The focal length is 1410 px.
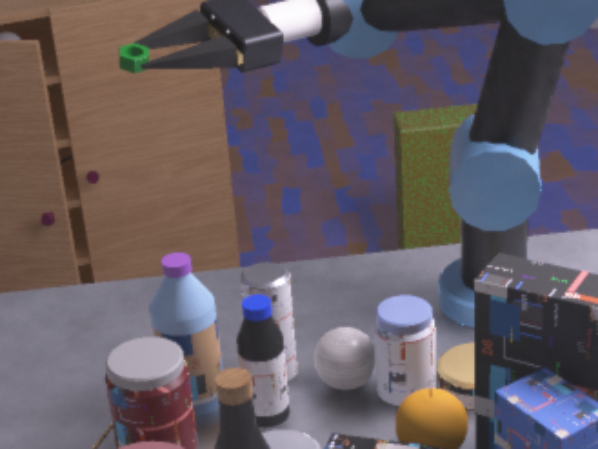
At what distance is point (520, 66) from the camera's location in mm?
1490

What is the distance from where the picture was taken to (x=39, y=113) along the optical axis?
2622 millimetres

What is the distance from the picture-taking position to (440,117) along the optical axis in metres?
2.885

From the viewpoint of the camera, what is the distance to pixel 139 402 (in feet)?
4.563

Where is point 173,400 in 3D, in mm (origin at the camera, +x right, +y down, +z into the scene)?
(-126, 177, 1403)

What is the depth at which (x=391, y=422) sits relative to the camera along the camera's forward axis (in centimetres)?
148.4

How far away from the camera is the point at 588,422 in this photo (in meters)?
1.212

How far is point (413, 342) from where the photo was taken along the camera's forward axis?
1460 millimetres

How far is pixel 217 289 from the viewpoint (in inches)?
68.77

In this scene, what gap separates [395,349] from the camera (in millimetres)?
1466
